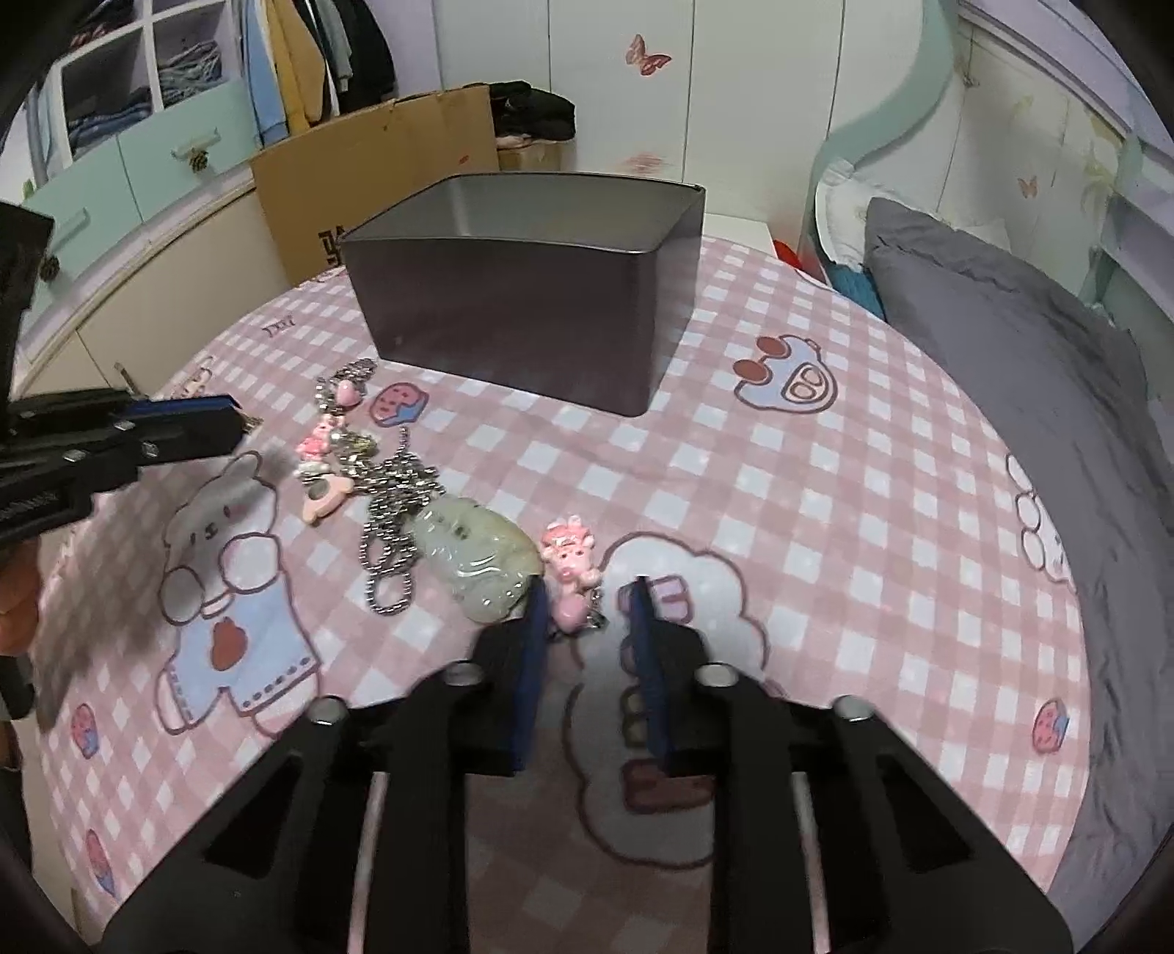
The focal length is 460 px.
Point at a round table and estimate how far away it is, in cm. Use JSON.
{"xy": [844, 478], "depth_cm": 15.0}
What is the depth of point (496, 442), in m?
0.165
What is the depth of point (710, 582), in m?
0.128
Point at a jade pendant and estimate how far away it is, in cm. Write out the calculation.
Location: (478, 558)
Endpoints: (445, 580), (517, 526)
Size in pixels = √((517 - 445)² + (580 - 526)²) = 90 px
Actual size ≈ 2.7 cm
Depth = focal length × actual size / size in pixels = 460 × 2.7 / 90 = 13.8 cm
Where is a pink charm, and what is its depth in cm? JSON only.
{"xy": [569, 562], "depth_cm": 13.3}
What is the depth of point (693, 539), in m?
0.137
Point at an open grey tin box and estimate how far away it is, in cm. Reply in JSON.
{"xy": [529, 309], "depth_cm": 14.9}
